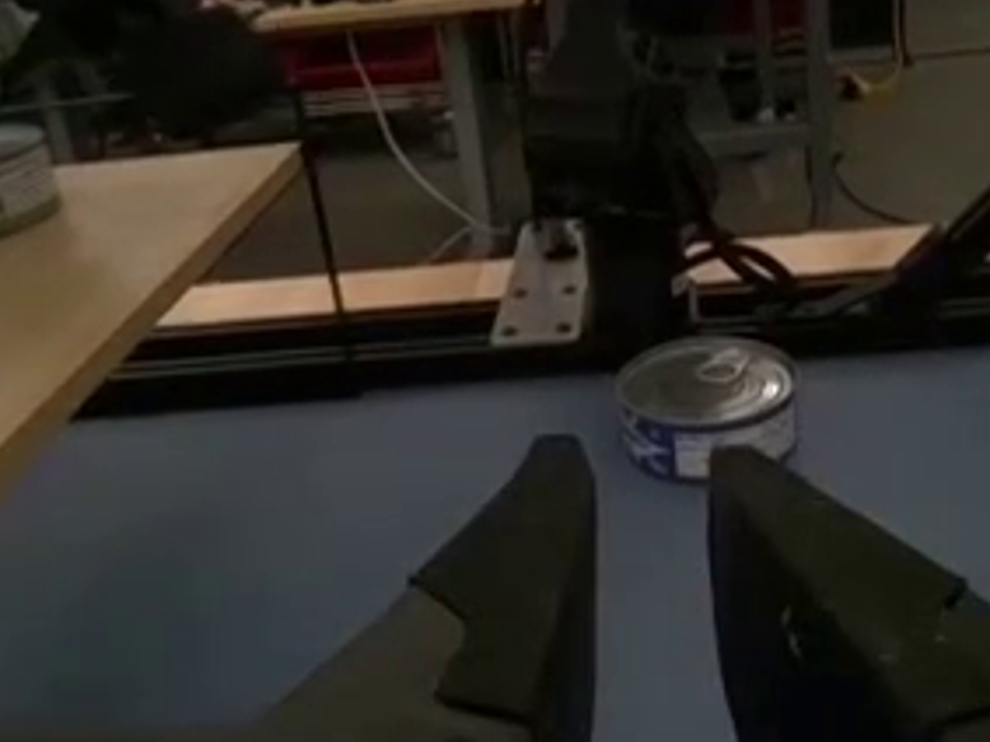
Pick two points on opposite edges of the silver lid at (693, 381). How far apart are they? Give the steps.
Physical span ≈ 8.2 cm
Edge pixels: (620, 381), (792, 381)
Span in the image = 792 − 620 = 172 px
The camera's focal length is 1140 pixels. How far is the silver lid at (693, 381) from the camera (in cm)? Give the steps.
Distance = focal length × physical span / span in the image = 1140 × 8.2 / 172 = 54.3 cm
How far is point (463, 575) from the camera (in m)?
0.077
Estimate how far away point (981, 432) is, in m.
0.530
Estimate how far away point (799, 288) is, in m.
0.652
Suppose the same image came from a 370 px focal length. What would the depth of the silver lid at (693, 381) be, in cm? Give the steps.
Distance = focal length × physical span / span in the image = 370 × 8.2 / 172 = 17.6 cm
